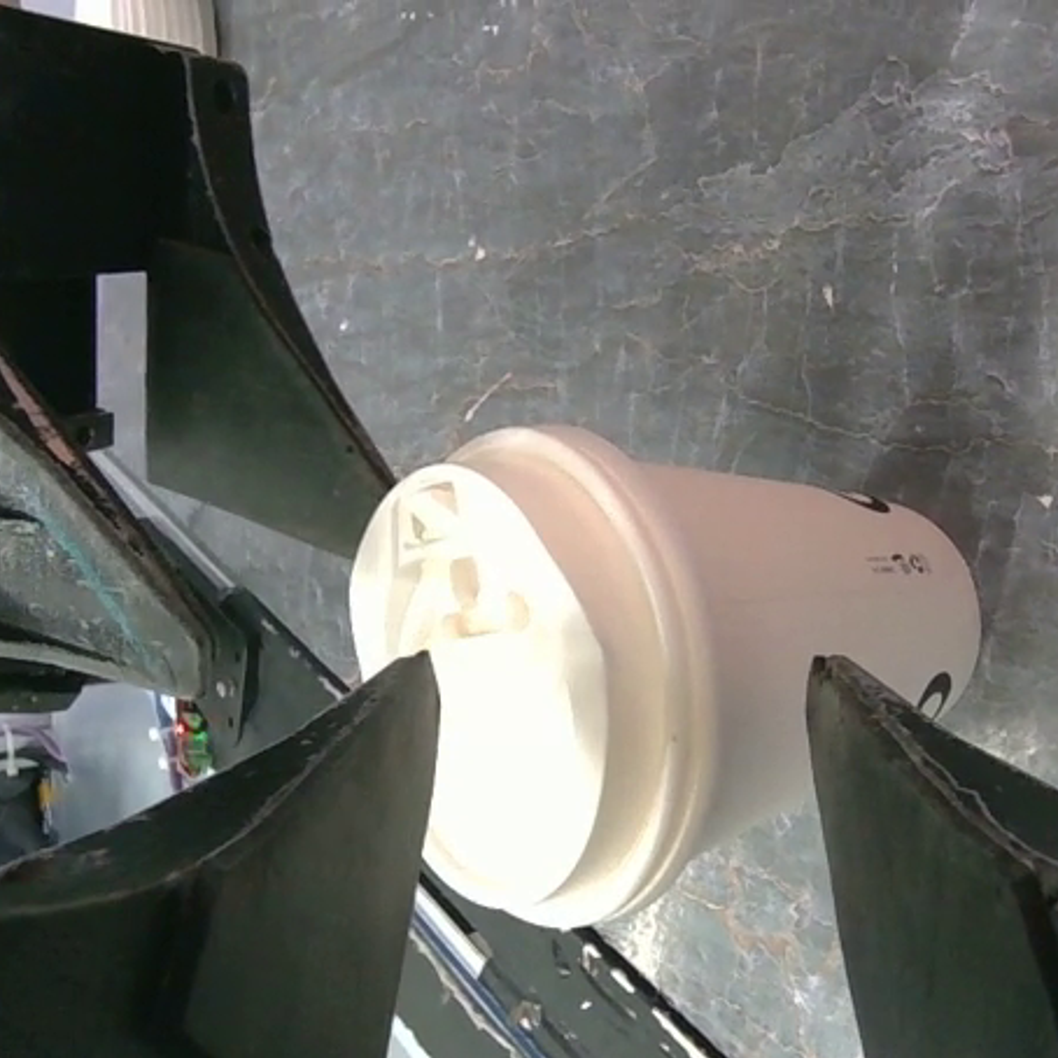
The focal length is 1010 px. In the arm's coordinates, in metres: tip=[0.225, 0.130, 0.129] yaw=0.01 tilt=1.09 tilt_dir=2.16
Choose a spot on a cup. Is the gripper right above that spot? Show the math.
Cup: pixel (625, 593)
Where the gripper would land: (631, 674)
Error right in the picture ≈ -0.003 m
Error up in the picture ≈ 0.012 m
Picture right, in the arm's axes = (cos(yaw), sin(yaw)) = (cos(0.01), sin(0.01)) = (1.000, 0.010)
Picture up, in the arm's axes = (-sin(yaw), cos(yaw)) = (-0.010, 1.000)
Move = error right × picture right + error up × picture up = -0.003 × (1.000, 0.010) + 0.012 × (-0.010, 1.000) = (-0.003, 0.012) m
Target = tip + move = (0.225, 0.130) + (-0.003, 0.012) = (0.222, 0.142) m
Length of the move = √((-0.003)² + 0.012²) = 0.012 m
Lined up (within 0.02 m)? 0.012 < 0.02, so yes
